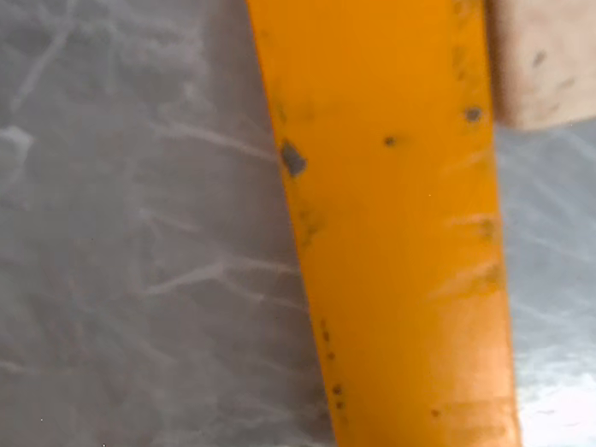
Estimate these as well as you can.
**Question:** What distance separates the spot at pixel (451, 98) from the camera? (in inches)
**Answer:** Maybe 2.9 inches.

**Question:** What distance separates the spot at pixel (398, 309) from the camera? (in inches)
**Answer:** Maybe 3.1 inches.

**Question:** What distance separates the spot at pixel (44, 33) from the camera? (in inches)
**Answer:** Maybe 3.5 inches.

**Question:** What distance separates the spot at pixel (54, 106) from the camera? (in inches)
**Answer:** Maybe 3.5 inches.

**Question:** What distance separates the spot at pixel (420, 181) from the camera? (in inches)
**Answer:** Maybe 3.0 inches.

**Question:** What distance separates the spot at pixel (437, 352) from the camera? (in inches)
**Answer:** Maybe 3.2 inches.

